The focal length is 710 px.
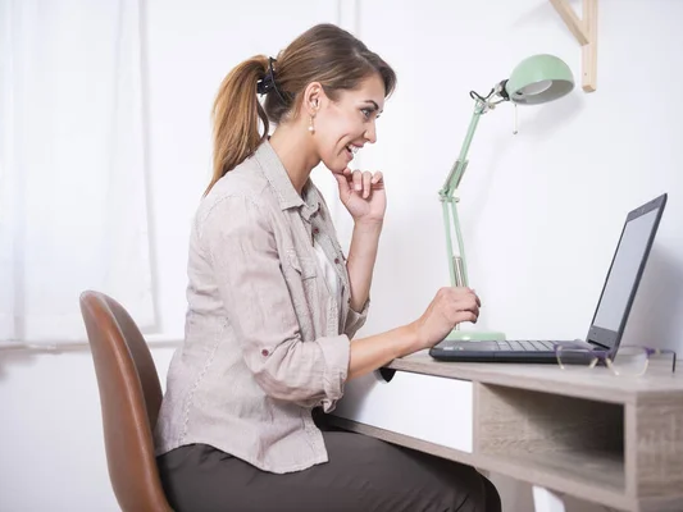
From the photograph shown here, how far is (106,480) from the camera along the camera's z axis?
1833 millimetres

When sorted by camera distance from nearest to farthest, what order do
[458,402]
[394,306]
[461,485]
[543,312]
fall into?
[458,402]
[461,485]
[543,312]
[394,306]

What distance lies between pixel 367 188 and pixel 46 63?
0.88m

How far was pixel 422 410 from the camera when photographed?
3.39ft

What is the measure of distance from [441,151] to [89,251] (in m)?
1.00

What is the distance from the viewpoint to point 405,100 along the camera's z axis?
2.18 metres

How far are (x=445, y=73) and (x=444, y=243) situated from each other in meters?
0.49

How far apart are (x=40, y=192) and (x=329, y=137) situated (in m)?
0.81

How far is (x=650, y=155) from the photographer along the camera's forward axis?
138cm

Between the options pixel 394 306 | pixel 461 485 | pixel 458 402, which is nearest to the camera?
pixel 458 402

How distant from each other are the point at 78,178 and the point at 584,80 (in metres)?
1.22

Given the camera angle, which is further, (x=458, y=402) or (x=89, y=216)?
(x=89, y=216)

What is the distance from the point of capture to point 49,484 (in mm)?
1778

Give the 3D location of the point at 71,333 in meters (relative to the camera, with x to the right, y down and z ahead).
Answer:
(-0.66, 0.19, 1.76)

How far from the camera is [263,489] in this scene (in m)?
1.03

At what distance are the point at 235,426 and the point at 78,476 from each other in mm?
935

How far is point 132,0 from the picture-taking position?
6.04 ft

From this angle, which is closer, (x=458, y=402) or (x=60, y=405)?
(x=458, y=402)

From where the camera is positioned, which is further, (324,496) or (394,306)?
(394,306)

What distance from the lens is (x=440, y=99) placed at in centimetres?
205

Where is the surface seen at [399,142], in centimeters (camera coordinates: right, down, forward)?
(18, -35, 220)

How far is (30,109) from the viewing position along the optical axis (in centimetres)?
173

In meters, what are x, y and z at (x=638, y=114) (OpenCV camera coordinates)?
(0.60, -0.28, 1.41)
